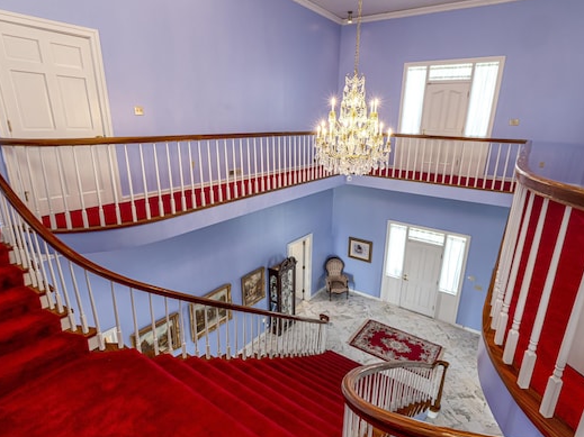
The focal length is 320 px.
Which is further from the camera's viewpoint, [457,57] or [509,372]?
[457,57]

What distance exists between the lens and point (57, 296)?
2784 mm

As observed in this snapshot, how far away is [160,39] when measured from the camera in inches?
182

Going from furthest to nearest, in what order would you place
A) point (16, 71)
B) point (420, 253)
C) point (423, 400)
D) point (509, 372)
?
point (420, 253), point (423, 400), point (16, 71), point (509, 372)

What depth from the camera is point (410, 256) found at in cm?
765

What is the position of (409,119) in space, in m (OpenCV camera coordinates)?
(2.71, -2.27, 7.18)

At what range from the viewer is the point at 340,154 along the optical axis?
384cm

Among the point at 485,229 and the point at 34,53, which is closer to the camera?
the point at 34,53

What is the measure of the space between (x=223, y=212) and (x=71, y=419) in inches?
111

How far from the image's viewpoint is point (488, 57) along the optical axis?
5949 mm

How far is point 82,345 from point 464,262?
22.7 feet

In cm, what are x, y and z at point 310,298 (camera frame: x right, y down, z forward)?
(51, 211, 842)

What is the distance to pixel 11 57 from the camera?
141 inches

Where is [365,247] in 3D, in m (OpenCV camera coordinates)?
(1.96, 0.78, 8.33)

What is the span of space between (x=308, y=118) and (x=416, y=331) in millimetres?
5538

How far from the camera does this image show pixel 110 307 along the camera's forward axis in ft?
15.1

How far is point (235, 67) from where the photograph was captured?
5.71 metres

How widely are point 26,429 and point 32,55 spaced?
12.0 feet

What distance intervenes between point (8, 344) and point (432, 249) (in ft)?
23.7

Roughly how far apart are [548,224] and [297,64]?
5.51 m

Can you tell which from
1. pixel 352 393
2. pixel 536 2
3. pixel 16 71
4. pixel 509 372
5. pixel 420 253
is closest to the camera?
pixel 352 393

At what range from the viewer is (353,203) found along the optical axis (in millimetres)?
8322

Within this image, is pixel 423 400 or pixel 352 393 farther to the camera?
pixel 423 400
